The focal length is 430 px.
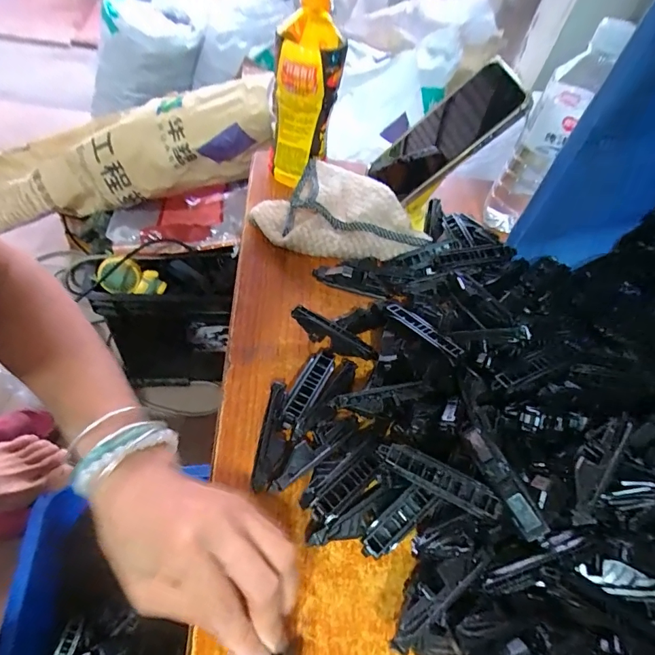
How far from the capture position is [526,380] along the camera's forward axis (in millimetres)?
312

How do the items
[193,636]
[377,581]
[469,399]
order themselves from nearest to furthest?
1. [193,636]
2. [377,581]
3. [469,399]

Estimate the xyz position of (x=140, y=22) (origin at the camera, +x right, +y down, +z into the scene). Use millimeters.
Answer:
(-526, -857, 1196)

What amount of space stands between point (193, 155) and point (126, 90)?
659mm

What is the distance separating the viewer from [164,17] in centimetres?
113.2

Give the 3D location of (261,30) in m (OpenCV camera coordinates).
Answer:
(-0.166, -0.745, 1.066)

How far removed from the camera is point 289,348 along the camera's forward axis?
0.371 m

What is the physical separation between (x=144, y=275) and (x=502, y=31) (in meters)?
1.362

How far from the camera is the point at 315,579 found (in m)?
0.269

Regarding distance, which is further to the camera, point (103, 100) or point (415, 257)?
point (103, 100)

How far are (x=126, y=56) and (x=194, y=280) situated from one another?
2.478 feet

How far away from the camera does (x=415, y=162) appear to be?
56.1 centimetres

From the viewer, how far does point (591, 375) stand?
1.090ft

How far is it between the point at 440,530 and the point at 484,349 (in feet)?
0.452

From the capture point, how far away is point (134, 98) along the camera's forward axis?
3.822ft

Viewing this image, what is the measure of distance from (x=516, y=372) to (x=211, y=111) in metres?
0.625

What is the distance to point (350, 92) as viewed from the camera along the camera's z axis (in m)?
0.802

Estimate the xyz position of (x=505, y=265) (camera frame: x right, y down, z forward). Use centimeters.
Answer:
(17.5, -6.1, 42.0)

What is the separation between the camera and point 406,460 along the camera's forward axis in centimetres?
28.2

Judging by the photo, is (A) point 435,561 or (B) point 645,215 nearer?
(A) point 435,561

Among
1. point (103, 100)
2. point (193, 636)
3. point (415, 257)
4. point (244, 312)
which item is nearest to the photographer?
point (193, 636)

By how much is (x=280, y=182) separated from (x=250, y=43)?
32.93 inches

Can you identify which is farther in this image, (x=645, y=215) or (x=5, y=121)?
(x=5, y=121)
